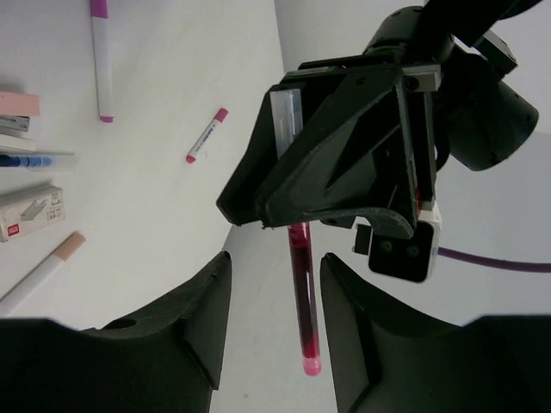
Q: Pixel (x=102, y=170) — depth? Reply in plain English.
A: Around 35.0 centimetres.
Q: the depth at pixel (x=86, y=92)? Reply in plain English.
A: Roughly 30.8 centimetres.
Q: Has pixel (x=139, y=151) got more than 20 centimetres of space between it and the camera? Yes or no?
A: yes
